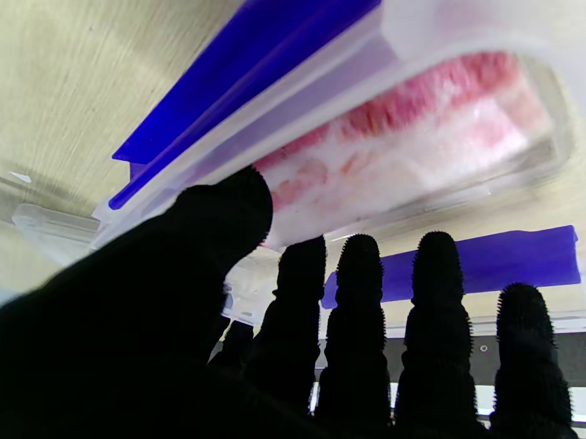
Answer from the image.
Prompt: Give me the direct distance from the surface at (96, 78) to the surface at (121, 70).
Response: Roughly 0.6 in.

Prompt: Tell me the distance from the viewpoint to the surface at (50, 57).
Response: It's 5.9 in away.

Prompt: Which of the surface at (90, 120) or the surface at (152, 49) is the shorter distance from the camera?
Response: The surface at (152, 49), by the look of it.

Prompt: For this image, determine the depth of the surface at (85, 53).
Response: The surface at (85, 53) sits about 5.7 in away.

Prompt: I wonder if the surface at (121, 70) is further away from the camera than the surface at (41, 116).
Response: No.

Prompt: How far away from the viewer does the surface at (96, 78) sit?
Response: It's 6.1 in away.

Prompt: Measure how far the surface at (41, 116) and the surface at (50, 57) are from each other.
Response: Approximately 1.9 in.

